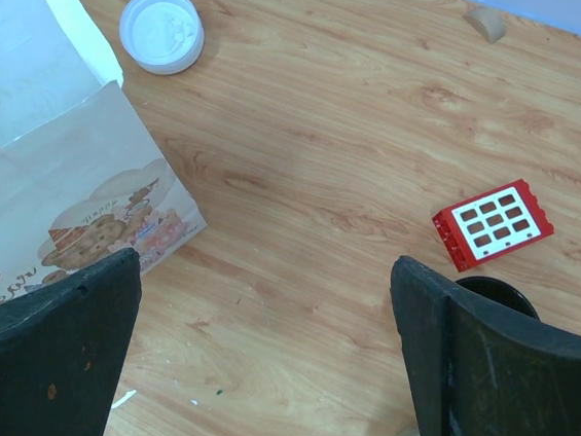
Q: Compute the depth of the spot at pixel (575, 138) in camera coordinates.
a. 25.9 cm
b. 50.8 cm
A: b
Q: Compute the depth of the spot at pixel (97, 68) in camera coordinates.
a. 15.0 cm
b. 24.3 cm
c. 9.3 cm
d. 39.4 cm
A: b
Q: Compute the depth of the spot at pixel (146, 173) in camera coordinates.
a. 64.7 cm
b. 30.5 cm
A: b
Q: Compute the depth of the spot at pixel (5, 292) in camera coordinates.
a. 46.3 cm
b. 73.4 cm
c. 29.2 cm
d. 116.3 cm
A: c
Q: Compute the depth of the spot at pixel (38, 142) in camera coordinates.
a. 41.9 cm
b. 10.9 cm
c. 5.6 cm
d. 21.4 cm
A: d
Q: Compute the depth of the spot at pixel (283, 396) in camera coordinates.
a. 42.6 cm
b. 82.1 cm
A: a
